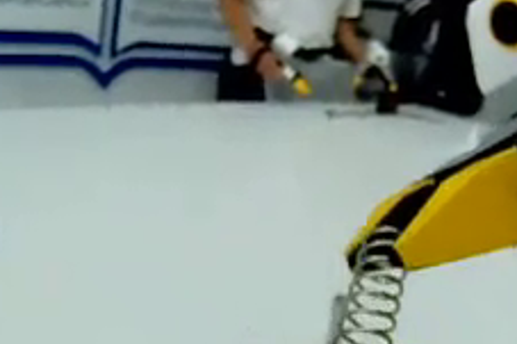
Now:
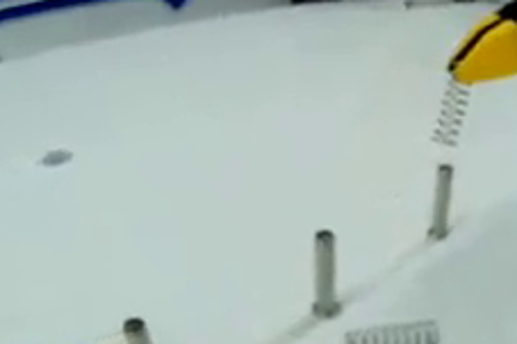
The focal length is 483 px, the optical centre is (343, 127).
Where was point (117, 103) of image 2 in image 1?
[26, 183]
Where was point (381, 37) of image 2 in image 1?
[297, 147]
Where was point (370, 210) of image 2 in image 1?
[262, 333]
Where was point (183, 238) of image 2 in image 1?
[72, 339]
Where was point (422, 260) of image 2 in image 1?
out of view
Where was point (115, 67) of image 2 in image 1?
[30, 142]
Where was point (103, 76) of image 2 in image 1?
[18, 150]
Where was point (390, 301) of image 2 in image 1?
out of view
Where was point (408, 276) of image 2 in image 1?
out of view
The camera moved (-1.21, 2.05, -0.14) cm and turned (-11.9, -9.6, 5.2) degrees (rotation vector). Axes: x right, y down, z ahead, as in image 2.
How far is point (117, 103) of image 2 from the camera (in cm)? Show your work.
In image 1: (26, 183)
Lens distortion: too large to triangulate
Estimated depth ≈ 60.5 cm
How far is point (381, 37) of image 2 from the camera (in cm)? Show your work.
In image 1: (297, 147)
Lens distortion: small
With the camera's turn undone = (297, 147) rotated by (11.9, 9.6, -5.2) degrees = (376, 46)
Disparity in y = 46 − 37 = 9 px, too small to triangulate
Estimated depth ≈ 96.1 cm
